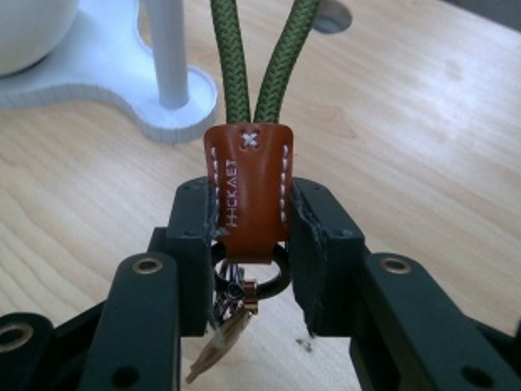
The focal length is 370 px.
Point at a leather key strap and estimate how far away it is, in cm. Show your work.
Position in the image: (248, 148)
Endpoints: (248, 123), (248, 262)
Size in pixels = 262 − 123 = 139 px
Real size ≈ 3.6 cm
Depth = focal length × real size ÷ size in pixels = 370 × 3.6 ÷ 139 = 9.6 cm
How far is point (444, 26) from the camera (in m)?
0.305
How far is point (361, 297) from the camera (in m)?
0.074
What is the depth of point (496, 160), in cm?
24.2
